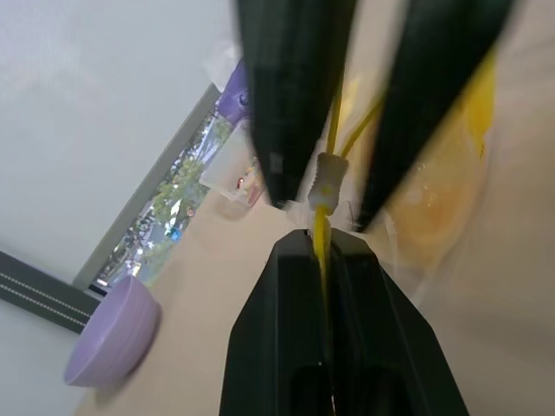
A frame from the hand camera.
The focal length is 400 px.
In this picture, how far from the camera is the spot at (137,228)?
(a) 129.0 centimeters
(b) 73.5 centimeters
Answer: b
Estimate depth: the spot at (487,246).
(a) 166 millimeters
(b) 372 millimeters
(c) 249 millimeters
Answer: a
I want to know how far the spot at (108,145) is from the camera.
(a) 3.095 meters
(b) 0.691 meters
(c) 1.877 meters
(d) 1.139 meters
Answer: b
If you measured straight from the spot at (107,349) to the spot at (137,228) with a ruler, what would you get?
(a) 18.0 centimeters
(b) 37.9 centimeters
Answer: b
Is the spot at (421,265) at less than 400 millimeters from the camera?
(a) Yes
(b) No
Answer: a
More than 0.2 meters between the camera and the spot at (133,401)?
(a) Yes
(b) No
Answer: a
